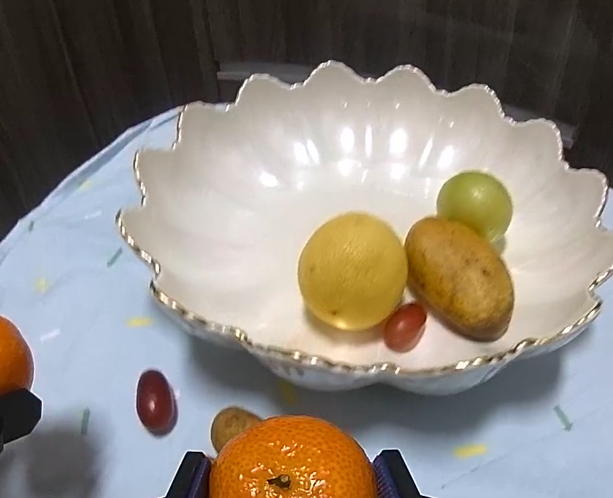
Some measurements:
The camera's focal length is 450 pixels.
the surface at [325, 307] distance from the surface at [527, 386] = 11.6 cm
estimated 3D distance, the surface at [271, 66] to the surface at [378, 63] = 18.0 cm
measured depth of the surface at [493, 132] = 30.9 cm
